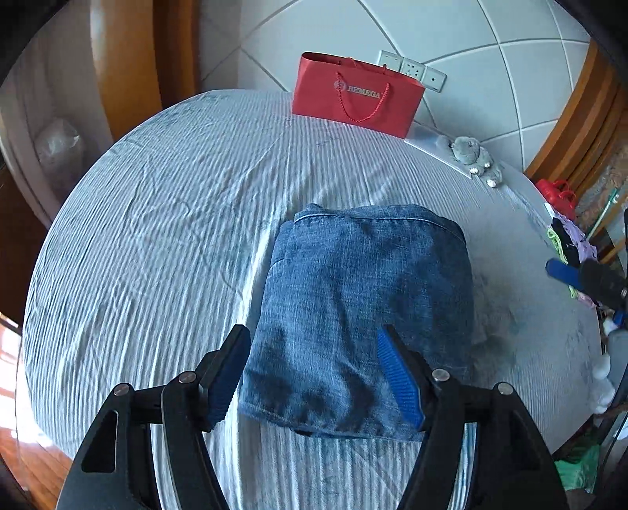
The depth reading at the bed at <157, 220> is 268 mm.
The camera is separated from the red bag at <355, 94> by 382 mm.
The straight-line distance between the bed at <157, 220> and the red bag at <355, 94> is 416 mm.
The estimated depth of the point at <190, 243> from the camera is 259 mm.
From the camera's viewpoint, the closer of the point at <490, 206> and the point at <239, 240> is the point at <239, 240>.
